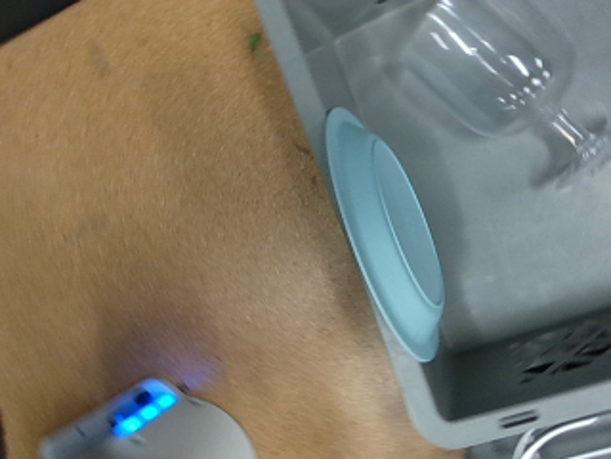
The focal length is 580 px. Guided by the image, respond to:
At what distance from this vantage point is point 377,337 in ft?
1.641

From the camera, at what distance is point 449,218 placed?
1.431ft

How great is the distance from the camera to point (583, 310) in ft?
1.370

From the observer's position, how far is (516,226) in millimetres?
425

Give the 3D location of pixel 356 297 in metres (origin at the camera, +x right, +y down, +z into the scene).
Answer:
(0.035, 0.059, 0.502)

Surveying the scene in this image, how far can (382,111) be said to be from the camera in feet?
1.454

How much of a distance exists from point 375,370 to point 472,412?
175 millimetres

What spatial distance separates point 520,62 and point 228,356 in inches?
13.56

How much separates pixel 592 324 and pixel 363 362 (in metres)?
0.188

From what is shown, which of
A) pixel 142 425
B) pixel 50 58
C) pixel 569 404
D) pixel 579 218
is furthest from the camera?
pixel 50 58

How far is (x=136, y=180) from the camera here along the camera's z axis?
54.1 cm

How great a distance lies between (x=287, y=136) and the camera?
506 mm

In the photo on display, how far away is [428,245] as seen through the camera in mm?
390

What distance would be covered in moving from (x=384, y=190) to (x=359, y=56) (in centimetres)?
15.8

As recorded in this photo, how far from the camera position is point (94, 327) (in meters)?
0.561

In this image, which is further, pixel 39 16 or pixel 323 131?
pixel 39 16

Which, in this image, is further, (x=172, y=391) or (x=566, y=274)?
(x=172, y=391)

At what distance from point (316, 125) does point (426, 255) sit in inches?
4.43

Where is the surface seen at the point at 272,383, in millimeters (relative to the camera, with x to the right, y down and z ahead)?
(-39, 139, 524)

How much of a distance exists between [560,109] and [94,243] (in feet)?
1.372

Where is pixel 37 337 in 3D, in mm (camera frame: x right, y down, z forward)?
(-273, 107, 577)

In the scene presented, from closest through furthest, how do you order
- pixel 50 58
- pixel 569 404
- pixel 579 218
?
pixel 569 404 → pixel 579 218 → pixel 50 58

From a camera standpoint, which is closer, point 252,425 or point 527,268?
point 527,268
